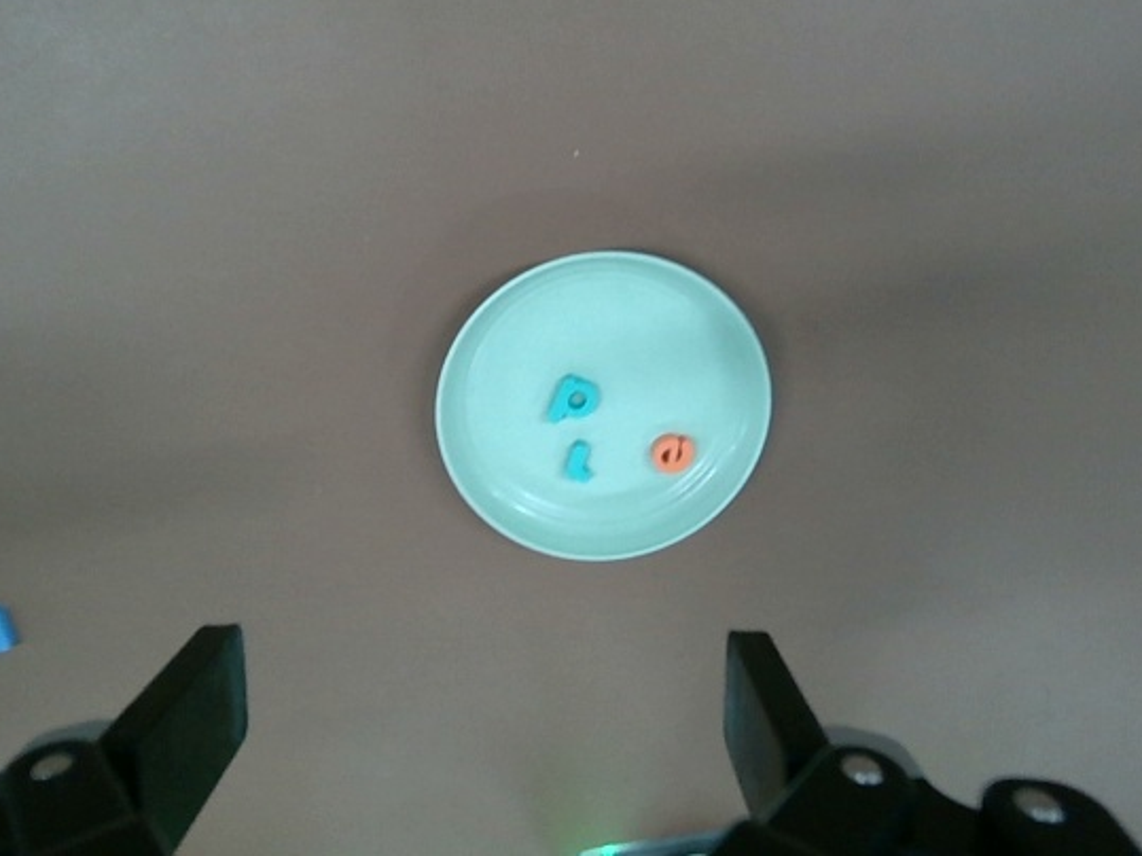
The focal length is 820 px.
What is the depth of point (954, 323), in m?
0.498
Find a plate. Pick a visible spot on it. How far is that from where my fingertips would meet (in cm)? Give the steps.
Where the fingertips would meet: pixel (493, 649), depth ≈ 16.4 cm
Plate: pixel (607, 401), depth ≈ 50.4 cm
Ahead = object depth − fingertip depth = 50.4 − 16.4 = 34.0 cm
Right of the fingertips ≈ 4.7 cm
Down from the fingertips ≈ -2.9 cm
Straight-line distance = √(ahead² + right² + down²) = √(34.0² + 4.7² + (-2.9)²) = 34.4 cm
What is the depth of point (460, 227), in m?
0.469
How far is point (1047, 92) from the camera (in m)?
0.454
